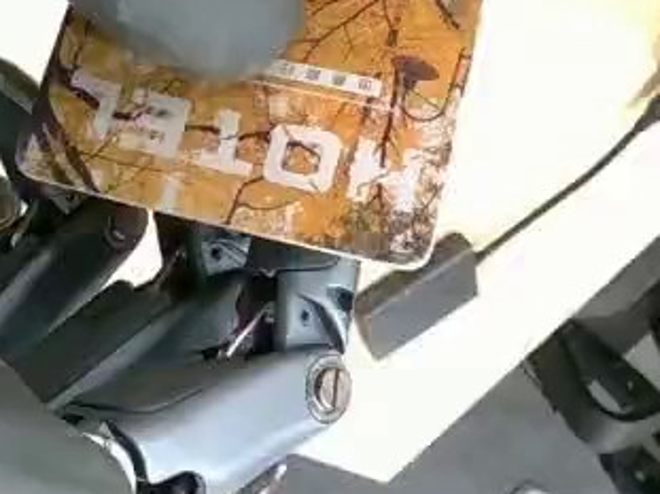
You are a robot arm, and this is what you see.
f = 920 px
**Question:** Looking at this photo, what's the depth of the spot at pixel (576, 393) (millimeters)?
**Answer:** About 1042 mm.

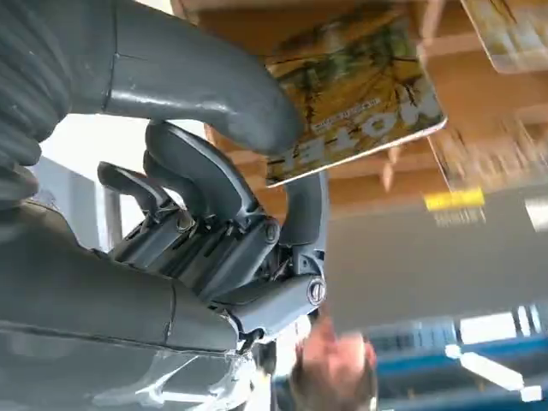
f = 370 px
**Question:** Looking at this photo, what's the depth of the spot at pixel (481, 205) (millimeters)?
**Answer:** About 441 mm.

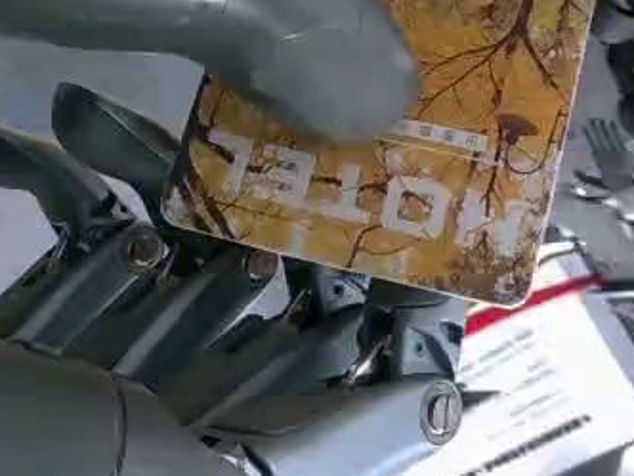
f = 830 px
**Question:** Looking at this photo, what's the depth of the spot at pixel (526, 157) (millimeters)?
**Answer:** About 115 mm.

